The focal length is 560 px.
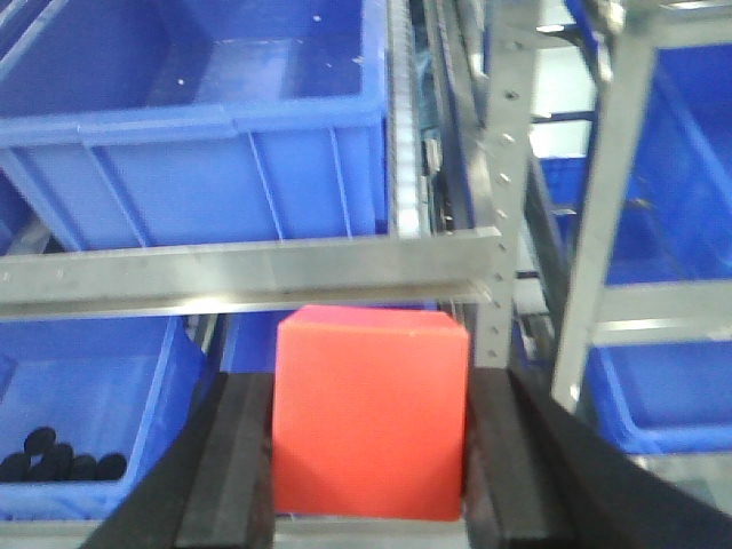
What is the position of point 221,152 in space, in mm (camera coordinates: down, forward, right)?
(-88, 484, -123)

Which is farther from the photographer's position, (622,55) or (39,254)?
(39,254)

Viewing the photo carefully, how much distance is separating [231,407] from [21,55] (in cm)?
57.9

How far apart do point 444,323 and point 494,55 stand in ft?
1.715

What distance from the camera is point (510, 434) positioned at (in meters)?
0.094

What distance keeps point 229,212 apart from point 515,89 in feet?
1.045

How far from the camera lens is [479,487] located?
0.292ft

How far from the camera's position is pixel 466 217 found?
0.623 meters

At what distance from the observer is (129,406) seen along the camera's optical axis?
3.287 ft

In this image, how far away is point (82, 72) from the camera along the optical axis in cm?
63.4

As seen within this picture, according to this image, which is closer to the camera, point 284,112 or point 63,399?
point 284,112

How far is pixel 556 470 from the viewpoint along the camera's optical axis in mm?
83

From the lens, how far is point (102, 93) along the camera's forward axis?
66.9 cm

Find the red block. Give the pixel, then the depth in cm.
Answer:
(368, 418), 10.1 cm

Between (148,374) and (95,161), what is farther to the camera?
(148,374)

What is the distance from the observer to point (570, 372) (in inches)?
26.60

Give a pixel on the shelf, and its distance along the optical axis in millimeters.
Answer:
[253, 276], 583 millimeters

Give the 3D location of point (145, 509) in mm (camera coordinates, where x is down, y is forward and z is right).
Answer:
(33, 74, -28)

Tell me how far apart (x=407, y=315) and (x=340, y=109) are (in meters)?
0.366
